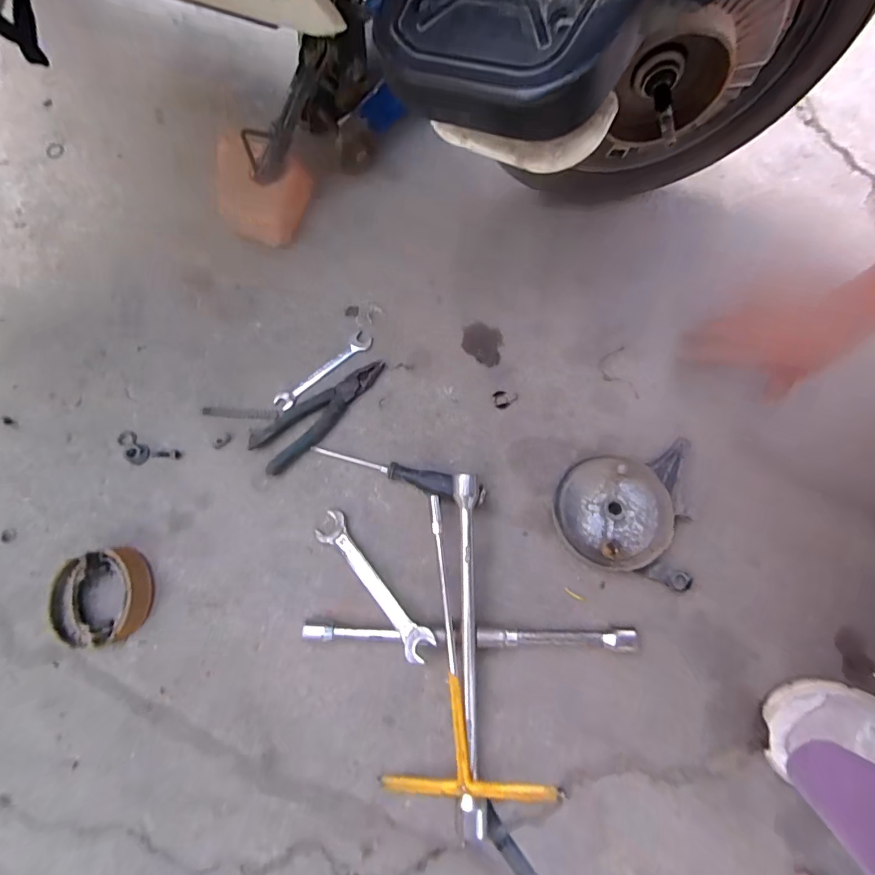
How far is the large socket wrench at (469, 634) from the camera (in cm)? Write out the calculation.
Opposite edges: (469, 475), (471, 842)
True size across the view ≈ 38.0 cm
Apparent size = √((471 - 469)² + (842 - 475)²) = 367 px
Focal length ≈ 430 px
Depth = focal length × true size / apparent size = 430 × 38.0 / 367 = 44.5 cm
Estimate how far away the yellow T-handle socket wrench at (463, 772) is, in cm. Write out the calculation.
Opposite edges: (439, 498), (387, 790)
True size across the view ≈ 30.5 cm
Apparent size = √((439 - 387)² + (790 - 498)²) = 297 px
Depth = focal length × true size / apparent size = 430 × 30.5 / 297 = 44.2 cm
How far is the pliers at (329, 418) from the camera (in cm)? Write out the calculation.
Opposite edges: (253, 449), (382, 361)
True size across the view ≈ 19.4 cm
Apparent size = √((382 - 253)² + (449 - 361)²) = 156 px
Depth = focal length × true size / apparent size = 430 × 19.4 / 156 = 53.5 cm
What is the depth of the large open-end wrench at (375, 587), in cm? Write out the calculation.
Opposite edges: (322, 524), (425, 662)
True size across the view ≈ 18.9 cm
Apparent size = √((425 - 322)² + (662 - 524)²) = 172 px
Depth = focal length × true size / apparent size = 430 × 18.9 / 172 = 47.2 cm
